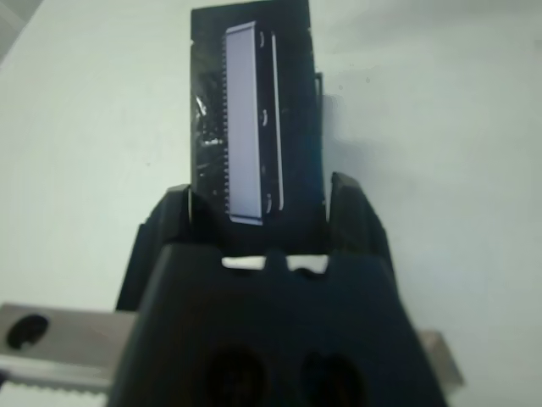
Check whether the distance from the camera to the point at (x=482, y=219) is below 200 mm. yes
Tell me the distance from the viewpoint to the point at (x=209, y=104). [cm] 10.7
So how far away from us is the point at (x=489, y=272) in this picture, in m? 0.134
